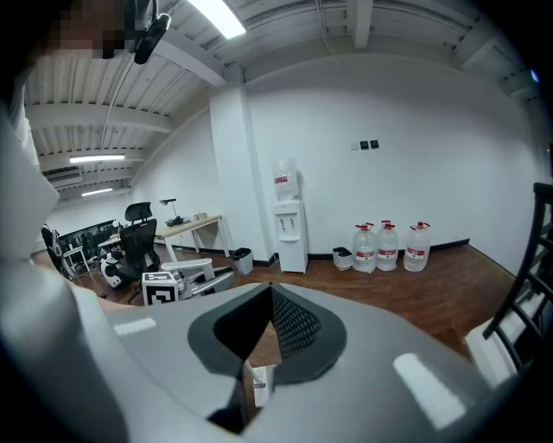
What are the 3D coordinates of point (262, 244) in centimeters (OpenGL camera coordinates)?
(-13.4, -32.7, -164.7)

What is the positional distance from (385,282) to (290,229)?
1.13 m

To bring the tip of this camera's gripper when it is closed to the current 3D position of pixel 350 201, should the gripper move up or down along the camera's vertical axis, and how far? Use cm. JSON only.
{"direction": "up", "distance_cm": 25.4}

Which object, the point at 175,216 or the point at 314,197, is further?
the point at 175,216

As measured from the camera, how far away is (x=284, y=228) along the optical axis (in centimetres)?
140.8

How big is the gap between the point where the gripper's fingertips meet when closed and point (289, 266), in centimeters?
148.1

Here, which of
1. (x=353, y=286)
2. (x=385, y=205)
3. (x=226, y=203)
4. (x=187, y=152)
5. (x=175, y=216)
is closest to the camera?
(x=353, y=286)

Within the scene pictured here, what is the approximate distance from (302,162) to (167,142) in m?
2.94

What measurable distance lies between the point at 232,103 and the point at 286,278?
226.0 centimetres

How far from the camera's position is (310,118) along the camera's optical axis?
1263 mm

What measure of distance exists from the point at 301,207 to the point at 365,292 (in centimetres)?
107.1

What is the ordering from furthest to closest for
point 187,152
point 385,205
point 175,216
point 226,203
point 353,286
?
point 175,216, point 187,152, point 226,203, point 385,205, point 353,286

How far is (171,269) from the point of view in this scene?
0.23 m

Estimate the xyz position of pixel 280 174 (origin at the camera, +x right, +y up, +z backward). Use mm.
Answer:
(79, 461, -1311)

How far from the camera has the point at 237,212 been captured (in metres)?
1.67

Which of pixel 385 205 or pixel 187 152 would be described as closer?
pixel 385 205

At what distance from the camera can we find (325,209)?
1.48 meters

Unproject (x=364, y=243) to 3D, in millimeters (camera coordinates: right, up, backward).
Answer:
(953, -257, -1189)

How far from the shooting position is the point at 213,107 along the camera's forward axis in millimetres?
1403

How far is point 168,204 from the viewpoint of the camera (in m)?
2.60

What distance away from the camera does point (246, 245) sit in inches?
68.54

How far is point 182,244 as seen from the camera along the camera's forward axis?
2.73 m

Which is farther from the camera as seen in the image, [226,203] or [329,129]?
[226,203]

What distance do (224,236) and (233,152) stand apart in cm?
131.5

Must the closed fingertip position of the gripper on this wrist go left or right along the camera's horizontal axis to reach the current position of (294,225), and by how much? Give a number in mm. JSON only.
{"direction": "right", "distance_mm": 233}

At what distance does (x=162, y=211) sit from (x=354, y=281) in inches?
163.42

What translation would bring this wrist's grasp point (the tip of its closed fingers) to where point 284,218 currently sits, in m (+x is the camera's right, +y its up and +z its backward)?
(0.132, 0.057, -1.257)
